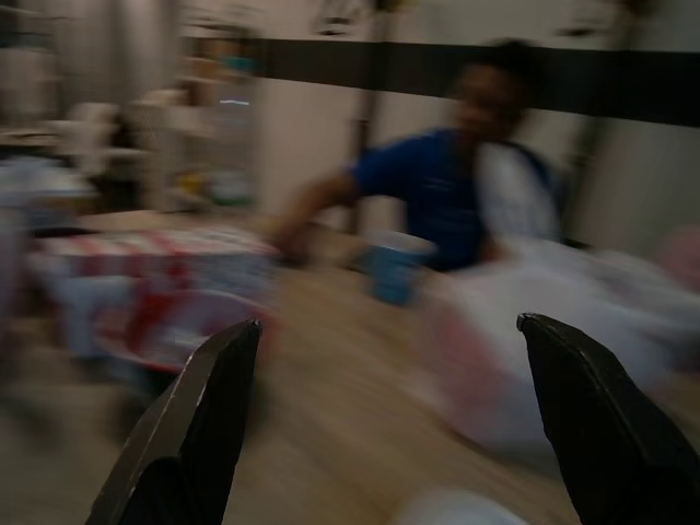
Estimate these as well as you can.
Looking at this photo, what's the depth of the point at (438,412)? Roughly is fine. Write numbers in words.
forty-four centimetres
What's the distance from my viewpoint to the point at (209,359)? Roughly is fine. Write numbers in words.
nine centimetres
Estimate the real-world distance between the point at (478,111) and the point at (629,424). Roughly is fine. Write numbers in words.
ninety-two centimetres
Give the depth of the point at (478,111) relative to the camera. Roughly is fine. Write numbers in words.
ninety-one centimetres
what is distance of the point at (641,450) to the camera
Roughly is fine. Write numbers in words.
seven centimetres
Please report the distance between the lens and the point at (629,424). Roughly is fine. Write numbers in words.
seven centimetres
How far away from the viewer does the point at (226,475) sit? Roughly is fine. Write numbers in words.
eight centimetres
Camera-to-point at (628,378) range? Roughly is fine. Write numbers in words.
eight centimetres
